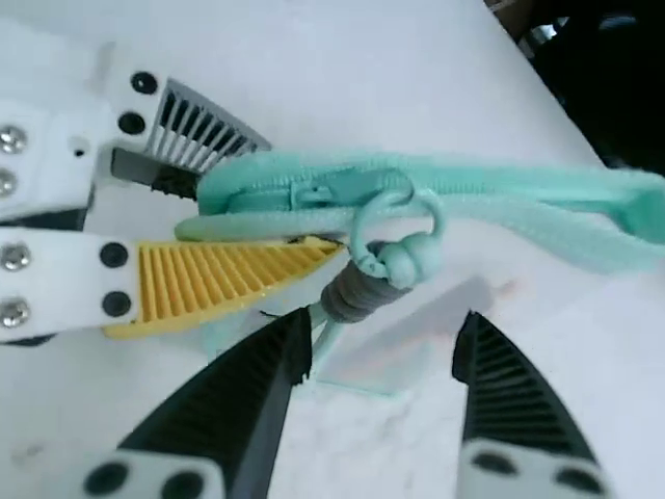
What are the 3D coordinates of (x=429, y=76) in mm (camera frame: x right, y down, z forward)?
(78, -156, 424)

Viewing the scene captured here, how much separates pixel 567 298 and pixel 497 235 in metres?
0.08

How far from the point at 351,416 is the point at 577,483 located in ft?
0.79

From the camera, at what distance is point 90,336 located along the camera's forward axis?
0.883ft

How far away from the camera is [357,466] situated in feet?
0.97

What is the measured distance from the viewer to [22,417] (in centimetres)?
24.7

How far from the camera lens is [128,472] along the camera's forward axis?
73mm

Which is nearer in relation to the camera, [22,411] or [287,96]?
[22,411]

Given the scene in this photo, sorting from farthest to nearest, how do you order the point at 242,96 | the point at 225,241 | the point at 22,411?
the point at 242,96, the point at 22,411, the point at 225,241

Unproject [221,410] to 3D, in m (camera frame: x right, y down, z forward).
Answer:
(-0.024, 0.032, 0.093)

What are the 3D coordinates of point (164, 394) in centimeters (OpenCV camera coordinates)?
(-10.3, 8.4, 27.2)

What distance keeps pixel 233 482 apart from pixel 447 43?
0.45m

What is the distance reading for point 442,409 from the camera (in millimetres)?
325

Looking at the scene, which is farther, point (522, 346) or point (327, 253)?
point (522, 346)

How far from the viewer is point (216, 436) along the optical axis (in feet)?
0.28

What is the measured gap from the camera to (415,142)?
0.39 m

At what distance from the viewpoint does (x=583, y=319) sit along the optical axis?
1.275 feet

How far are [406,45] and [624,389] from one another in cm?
34.7

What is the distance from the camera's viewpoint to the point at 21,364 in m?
0.25

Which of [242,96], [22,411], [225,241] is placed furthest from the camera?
[242,96]

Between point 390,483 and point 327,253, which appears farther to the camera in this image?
point 390,483

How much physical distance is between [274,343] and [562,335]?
12.83 inches
